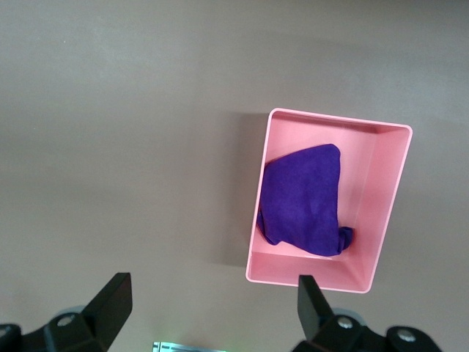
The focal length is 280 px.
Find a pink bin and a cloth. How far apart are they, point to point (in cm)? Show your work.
Pink bin: at (374, 147), depth ≈ 57.1 cm
Cloth: at (297, 215), depth ≈ 57.5 cm
Gap across the image ≈ 20.9 cm
Depth gap = 57.5 - 57.1 = 0.4 cm
Total distance = sqrt(gap across the image^2 + depth gap^2) = sqrt(20.9^2 + 0.4^2) = 20.9 cm
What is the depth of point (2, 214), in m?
0.609
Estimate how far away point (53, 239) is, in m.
0.622
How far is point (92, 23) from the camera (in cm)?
51.9
